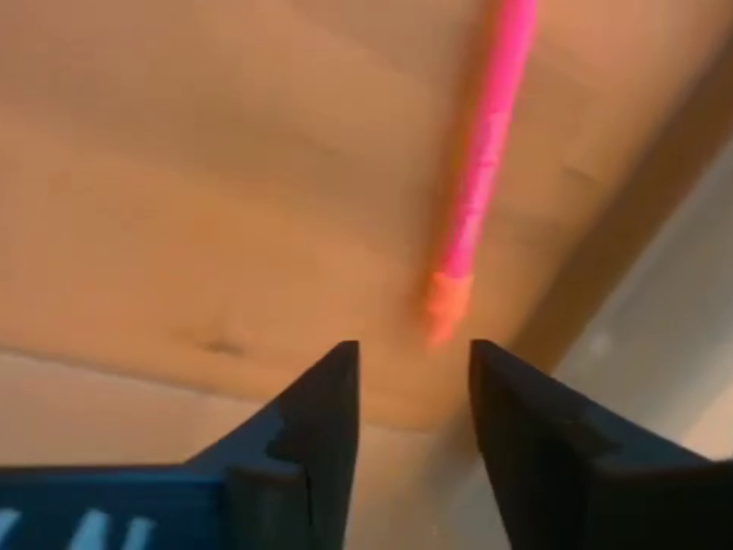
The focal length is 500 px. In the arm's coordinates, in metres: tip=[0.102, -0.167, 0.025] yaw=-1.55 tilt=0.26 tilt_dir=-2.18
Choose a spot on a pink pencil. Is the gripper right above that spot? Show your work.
Pink pencil: at (448, 300)
Where the gripper would land: (386, 283)
Gap right in the image ≈ 0.018 m
Gap up in the image ≈ -0.006 m
Image right, in the arm's axes = (cos(yaw), sin(yaw)) = (cos(-1.55), sin(-1.55)) = (0.021, -1.000)
Image up, in the arm's axes = (-sin(yaw), cos(yaw)) = (1.000, 0.021)
Move = gap right × image right + gap up × image up = 0.018 × (0.021, -1.000) + (-0.006) × (1.000, 0.021) = (-0.006, -0.018) m
Target = tip + move = (0.102, -0.167) + (-0.006, -0.018) = (0.096, -0.185) m
Distance to move = √((-0.006)² + (-0.018)²) = 0.019 m
Lined up (within 0.02 m)? 0.019 < 0.02, so yes
